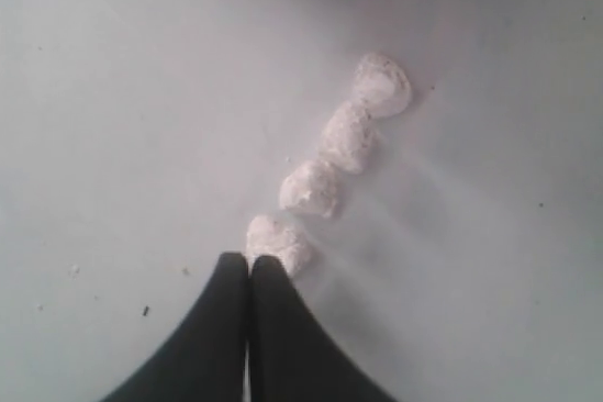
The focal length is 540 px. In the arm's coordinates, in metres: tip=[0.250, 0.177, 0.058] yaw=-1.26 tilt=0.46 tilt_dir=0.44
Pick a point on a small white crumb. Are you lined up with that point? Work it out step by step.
Small white crumb: pixel (311, 188)
Going straight down, the gripper lands at: (254, 278)
Gap right in the picture ~ 0.016 m
Gap up in the picture ~ 0.027 m
Picture right, in the arm's axes = (cos(yaw), sin(yaw)) = (cos(-1.26), sin(-1.26)) = (0.306, -0.952)
Picture up, in the arm's axes = (-sin(yaw), cos(yaw)) = (0.952, 0.306)
Move = gap right * picture right + gap up * picture up = 0.016 * (0.306, -0.952) + 0.027 * (0.952, 0.306) = (0.031, -0.007) m
Target = tip + move = (0.250, 0.177) + (0.031, -0.007) = (0.281, 0.170) m
Distance to move = sqrt(0.031**2 + (-0.007)**2) = 0.032 m
Lined up (within 0.02 m)? 0.032 >= 0.02, so no
